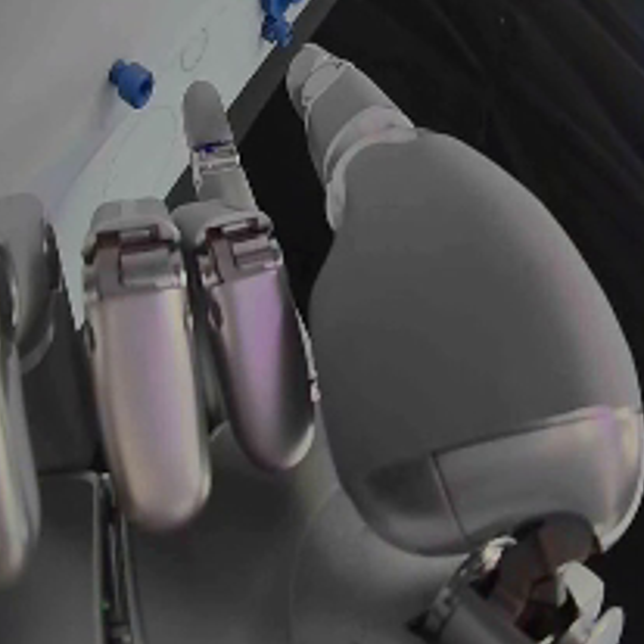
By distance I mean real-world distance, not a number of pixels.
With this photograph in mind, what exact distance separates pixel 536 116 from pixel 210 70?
100.4cm

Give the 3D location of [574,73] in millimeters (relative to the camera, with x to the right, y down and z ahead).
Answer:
(773, -553, 1032)

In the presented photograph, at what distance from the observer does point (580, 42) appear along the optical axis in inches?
42.57

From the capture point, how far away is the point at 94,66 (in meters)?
0.123

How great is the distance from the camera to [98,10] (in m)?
0.109

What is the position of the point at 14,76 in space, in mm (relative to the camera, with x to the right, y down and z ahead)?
(-88, -48, 91)

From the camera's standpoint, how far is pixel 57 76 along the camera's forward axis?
10.8 centimetres

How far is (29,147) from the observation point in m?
0.111

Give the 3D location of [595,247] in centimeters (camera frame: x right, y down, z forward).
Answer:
(65.5, -10.5, 88.7)

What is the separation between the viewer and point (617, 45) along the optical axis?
1129mm

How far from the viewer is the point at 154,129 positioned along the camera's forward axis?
8.08 inches

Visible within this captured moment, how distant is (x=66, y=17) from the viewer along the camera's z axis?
0.098 m

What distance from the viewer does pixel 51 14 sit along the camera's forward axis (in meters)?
0.091
